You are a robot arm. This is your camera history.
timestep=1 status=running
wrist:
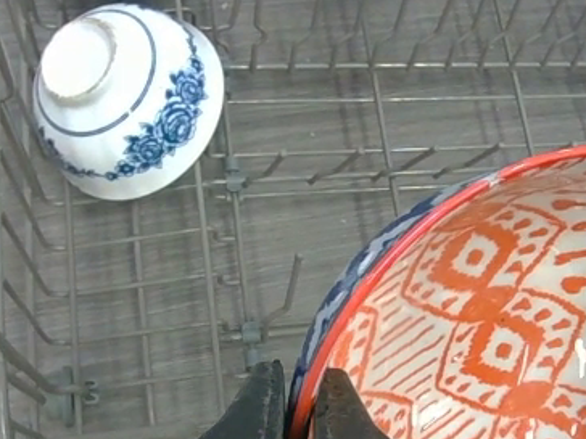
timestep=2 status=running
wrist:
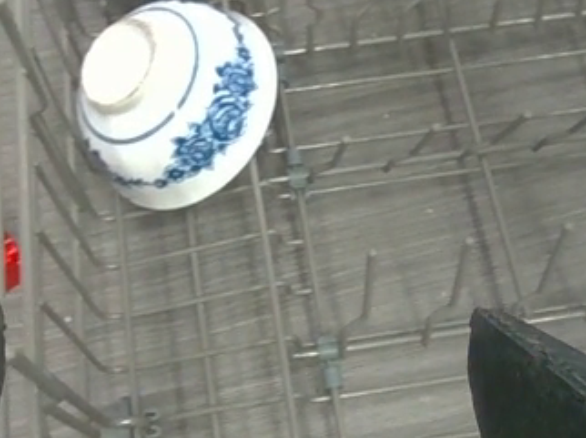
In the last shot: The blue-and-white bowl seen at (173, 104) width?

10.6 centimeters

